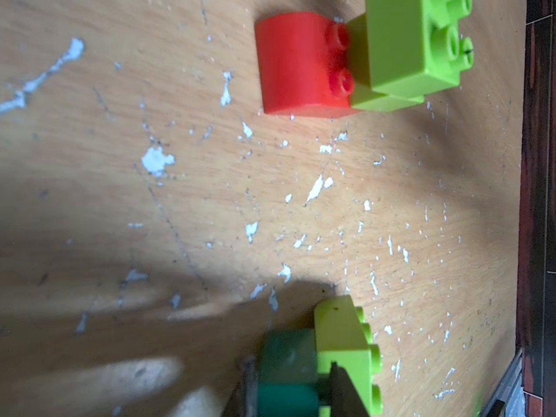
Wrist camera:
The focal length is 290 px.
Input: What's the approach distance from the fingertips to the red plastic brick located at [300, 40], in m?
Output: 0.061 m
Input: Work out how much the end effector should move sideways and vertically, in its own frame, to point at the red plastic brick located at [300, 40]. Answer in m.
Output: Right by 0.004 m and up by 0.093 m
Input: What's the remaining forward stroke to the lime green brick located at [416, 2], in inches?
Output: 1.7 in
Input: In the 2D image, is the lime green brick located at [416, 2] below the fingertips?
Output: No
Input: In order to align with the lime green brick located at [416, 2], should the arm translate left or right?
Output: Right
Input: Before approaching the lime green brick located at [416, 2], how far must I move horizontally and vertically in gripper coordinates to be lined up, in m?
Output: Right by 0.038 m and up by 0.102 m
